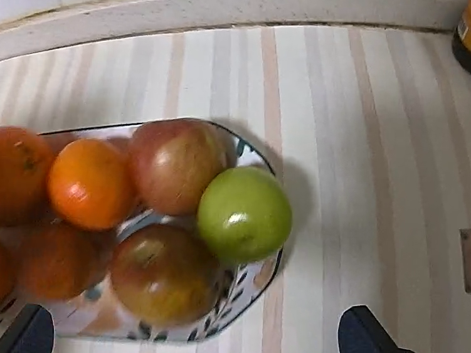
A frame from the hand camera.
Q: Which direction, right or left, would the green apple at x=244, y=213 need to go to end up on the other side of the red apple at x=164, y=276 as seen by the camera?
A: Left.
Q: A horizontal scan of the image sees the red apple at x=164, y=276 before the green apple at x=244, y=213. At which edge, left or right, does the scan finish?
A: Right.
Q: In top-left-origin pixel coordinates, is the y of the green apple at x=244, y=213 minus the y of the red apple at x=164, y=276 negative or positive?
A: Negative.
